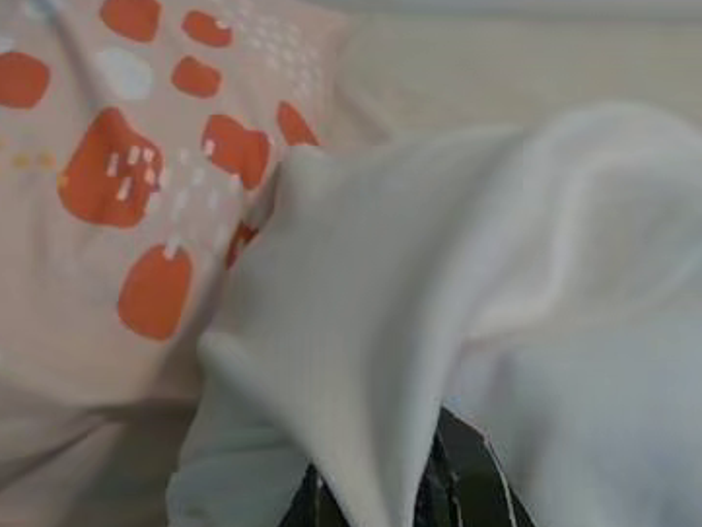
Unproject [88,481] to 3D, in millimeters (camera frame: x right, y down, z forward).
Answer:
(-141, 118, 408)

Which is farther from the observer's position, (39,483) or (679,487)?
(39,483)

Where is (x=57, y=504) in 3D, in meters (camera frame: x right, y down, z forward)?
(-0.159, 0.131, 0.408)

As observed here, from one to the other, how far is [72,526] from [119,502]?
1.14 inches

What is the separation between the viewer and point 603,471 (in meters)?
0.096

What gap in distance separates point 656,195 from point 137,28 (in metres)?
0.503

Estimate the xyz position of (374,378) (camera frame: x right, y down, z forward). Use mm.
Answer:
(3, 15, 100)

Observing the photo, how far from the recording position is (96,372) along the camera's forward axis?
0.400 meters

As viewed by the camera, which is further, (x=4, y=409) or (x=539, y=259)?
(x=4, y=409)

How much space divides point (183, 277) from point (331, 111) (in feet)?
1.099

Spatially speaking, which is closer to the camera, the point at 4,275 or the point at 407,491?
the point at 407,491

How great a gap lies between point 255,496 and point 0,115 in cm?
42.3

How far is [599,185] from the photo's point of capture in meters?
0.154

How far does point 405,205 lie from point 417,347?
45mm

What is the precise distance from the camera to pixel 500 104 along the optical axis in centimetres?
82.3

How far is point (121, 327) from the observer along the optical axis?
1.380ft

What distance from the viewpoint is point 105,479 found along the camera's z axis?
41.0 cm

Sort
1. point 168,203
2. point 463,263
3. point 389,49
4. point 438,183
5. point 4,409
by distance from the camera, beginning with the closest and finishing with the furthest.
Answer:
1. point 463,263
2. point 438,183
3. point 4,409
4. point 168,203
5. point 389,49

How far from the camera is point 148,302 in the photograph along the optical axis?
43.5 centimetres

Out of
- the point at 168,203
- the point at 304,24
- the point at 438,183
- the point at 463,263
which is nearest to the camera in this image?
the point at 463,263

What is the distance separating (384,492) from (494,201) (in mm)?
66

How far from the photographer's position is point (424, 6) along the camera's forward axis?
967 millimetres

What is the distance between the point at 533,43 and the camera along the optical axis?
91.7 centimetres
